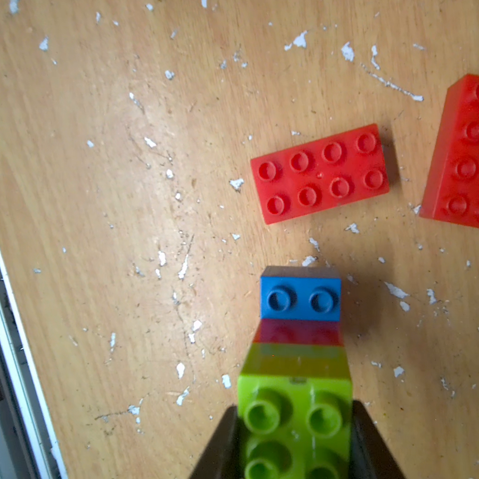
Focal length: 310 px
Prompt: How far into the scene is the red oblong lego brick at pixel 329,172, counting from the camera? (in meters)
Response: The red oblong lego brick at pixel 329,172 has a depth from the camera of 0.148 m.

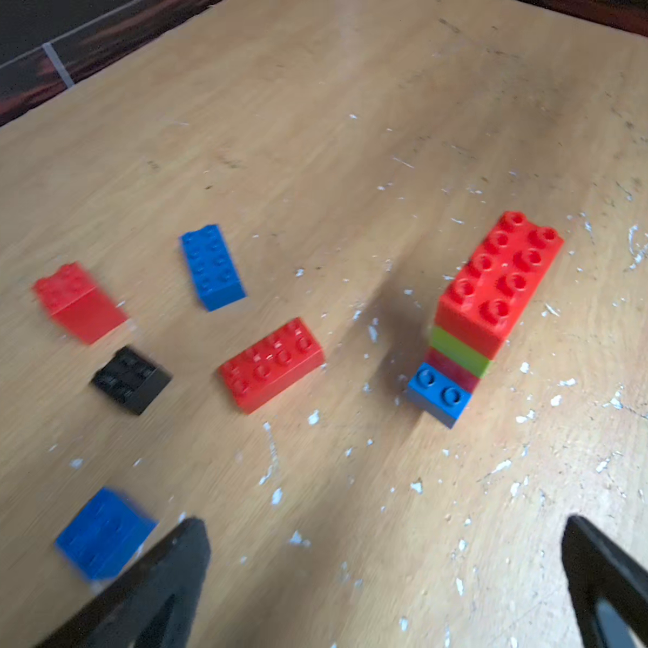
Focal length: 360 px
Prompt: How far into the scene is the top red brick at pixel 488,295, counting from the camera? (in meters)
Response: The top red brick at pixel 488,295 has a depth from the camera of 0.155 m.

